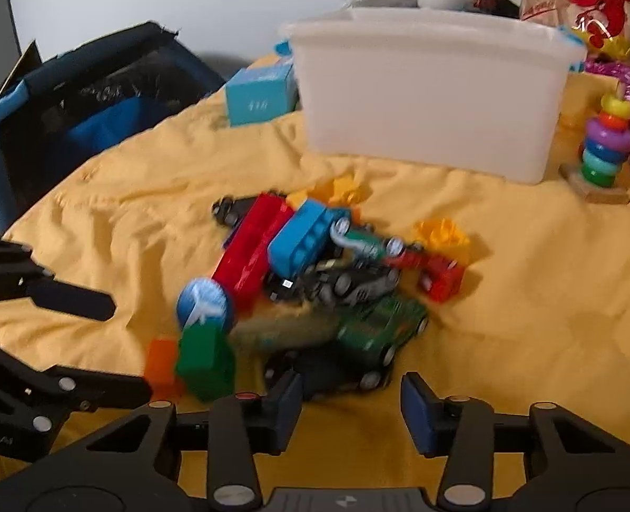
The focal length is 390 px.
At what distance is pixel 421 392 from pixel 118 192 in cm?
36.3

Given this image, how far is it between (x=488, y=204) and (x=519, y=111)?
0.271ft

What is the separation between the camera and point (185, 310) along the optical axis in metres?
0.219

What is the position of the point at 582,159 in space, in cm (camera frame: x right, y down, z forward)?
(26.9, -10.6, 32.7)

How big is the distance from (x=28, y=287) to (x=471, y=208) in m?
0.304

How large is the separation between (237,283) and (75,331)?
0.412 ft

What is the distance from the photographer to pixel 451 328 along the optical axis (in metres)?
0.199

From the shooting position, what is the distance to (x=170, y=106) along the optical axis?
2.960 ft

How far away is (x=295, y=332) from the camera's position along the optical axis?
19.6cm

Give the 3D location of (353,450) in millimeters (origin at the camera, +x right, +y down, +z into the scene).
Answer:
(15, 84, 155)

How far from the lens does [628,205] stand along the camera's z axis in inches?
10.79

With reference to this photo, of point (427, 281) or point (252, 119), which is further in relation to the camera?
point (252, 119)

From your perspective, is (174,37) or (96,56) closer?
(96,56)

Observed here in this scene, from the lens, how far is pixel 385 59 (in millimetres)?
287

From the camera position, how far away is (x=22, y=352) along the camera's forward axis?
0.222m

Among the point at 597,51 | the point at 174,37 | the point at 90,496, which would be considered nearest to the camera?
the point at 90,496

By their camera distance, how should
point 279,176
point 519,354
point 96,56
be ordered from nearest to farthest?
point 519,354 < point 279,176 < point 96,56

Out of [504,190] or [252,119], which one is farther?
[252,119]

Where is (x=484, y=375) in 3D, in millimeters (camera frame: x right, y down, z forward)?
(83, 58, 174)

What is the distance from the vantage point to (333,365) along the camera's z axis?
0.592 ft

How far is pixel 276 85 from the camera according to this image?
0.439 meters

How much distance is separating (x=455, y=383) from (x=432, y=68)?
0.776ft

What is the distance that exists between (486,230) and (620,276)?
0.103 meters
